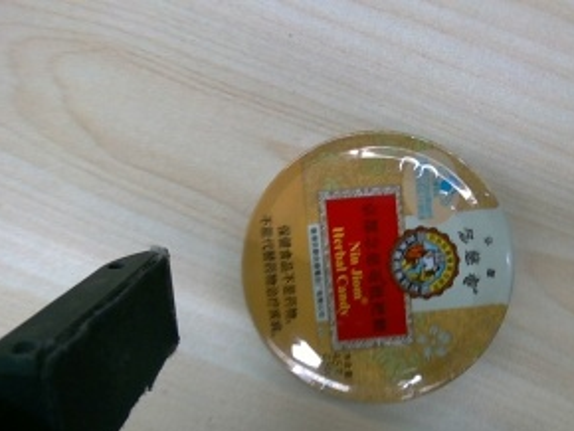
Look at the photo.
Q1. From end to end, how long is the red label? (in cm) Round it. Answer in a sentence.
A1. Along its longest axis, the red label measures 4 cm.

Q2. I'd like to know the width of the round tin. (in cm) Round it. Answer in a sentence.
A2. Side to side, the width of the round tin is about 7 cm.

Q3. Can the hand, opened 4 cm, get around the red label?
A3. Yes.

